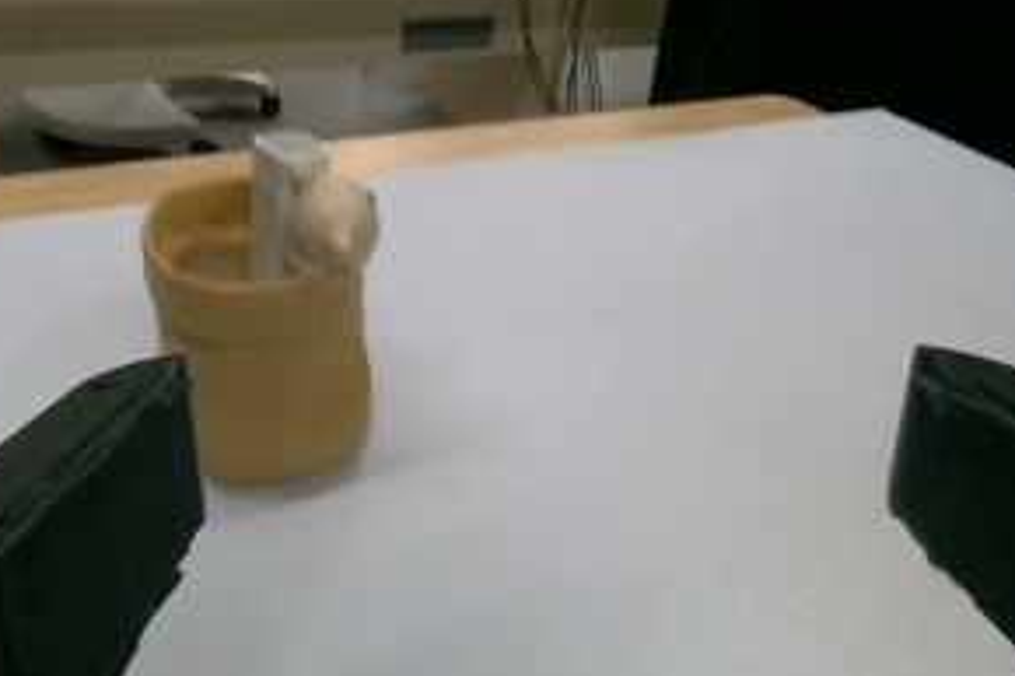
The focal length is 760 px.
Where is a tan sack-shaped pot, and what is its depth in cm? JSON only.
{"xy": [267, 334], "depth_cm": 22.5}
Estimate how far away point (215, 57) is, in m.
1.364
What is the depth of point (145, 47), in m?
1.299
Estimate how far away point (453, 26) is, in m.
1.542
